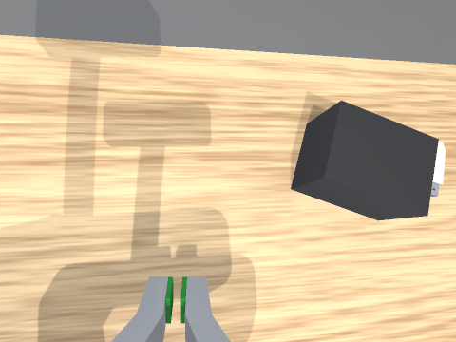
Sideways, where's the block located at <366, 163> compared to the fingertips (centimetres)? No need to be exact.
right: 11 centimetres
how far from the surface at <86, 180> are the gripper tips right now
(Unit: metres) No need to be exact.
about 0.09 metres
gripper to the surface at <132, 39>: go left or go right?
left
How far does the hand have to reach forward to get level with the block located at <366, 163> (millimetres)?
about 53 millimetres
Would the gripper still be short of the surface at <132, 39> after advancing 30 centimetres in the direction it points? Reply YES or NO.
NO
